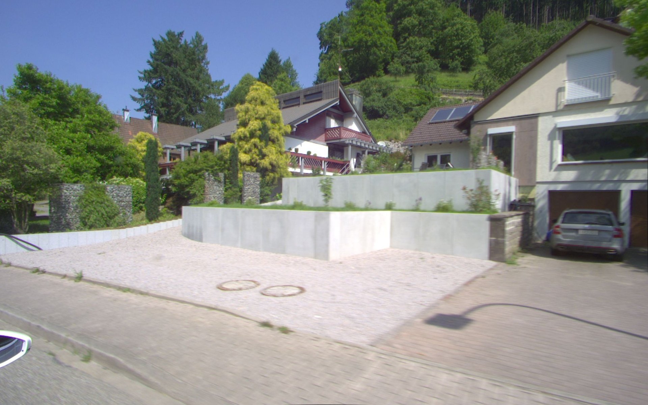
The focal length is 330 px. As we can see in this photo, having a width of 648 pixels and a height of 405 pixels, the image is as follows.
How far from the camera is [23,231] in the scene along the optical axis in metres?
10.9

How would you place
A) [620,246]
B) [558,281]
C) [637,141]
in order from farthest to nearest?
[637,141] → [620,246] → [558,281]

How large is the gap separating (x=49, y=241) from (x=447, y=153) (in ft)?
66.2

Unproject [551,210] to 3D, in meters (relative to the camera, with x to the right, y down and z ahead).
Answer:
(9.89, 0.09, 14.43)

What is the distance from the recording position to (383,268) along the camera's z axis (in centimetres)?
765

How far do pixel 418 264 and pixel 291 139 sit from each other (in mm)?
17731

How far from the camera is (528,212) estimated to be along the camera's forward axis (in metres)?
12.1

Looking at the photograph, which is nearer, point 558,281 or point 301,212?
point 558,281

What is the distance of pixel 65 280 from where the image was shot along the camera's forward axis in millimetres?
6344

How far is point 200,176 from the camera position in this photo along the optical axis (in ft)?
49.8

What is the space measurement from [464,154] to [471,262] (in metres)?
13.4

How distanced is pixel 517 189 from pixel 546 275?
8096 millimetres

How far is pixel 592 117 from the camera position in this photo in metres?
13.3

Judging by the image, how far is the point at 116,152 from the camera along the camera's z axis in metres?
20.5

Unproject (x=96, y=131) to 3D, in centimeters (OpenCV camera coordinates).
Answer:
(-1402, -454, 2038)

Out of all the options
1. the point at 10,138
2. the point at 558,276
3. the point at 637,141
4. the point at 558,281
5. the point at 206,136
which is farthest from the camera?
the point at 206,136

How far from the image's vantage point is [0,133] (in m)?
10.0

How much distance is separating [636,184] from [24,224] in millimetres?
21937

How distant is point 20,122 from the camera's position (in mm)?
11039

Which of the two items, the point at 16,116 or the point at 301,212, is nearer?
the point at 301,212

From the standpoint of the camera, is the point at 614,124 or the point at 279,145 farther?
the point at 279,145

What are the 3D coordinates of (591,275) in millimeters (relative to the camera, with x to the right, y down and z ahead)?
(5980, 1449, 7423)

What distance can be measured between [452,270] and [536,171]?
31.5 feet
